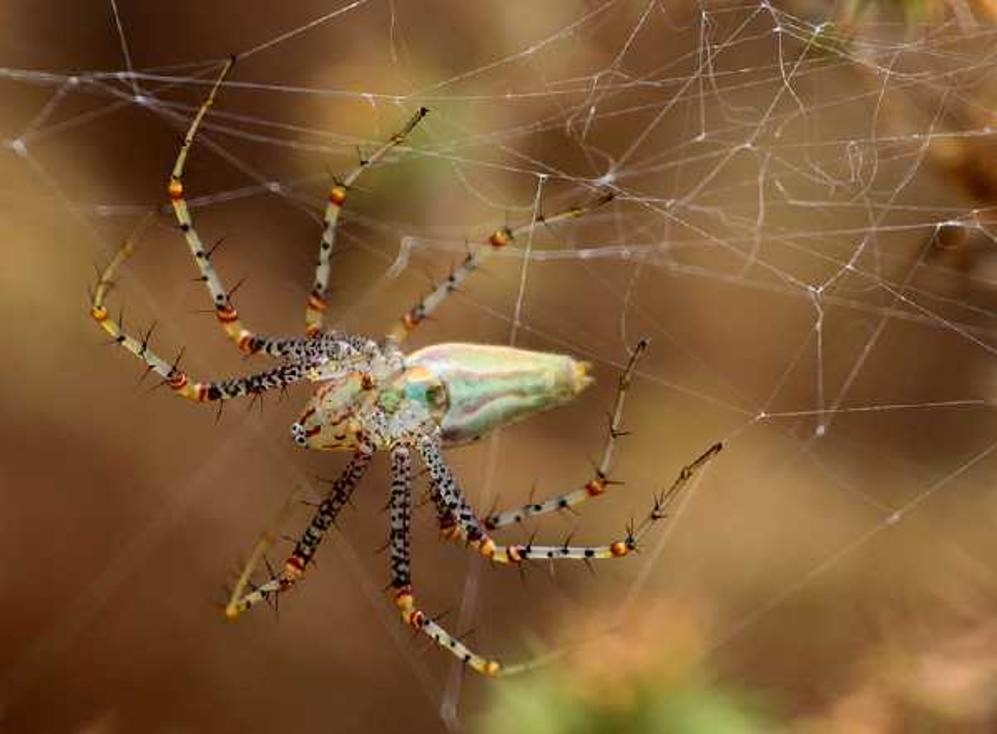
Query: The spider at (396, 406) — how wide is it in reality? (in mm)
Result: roughly 41 mm
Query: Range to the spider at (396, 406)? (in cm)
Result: roughly 11.1 cm
